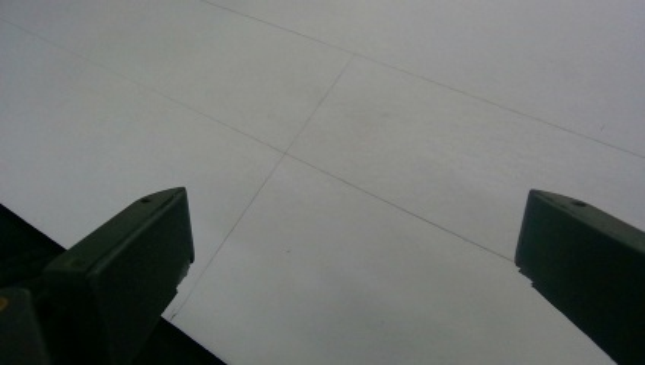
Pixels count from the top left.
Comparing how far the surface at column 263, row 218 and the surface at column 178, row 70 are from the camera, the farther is the surface at column 178, row 70.
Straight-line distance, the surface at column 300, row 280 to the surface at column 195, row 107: 5.3 in.
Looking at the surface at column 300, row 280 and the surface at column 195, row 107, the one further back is the surface at column 195, row 107.
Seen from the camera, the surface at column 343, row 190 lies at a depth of 7.5 in.
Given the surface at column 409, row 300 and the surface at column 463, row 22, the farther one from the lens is the surface at column 463, row 22.
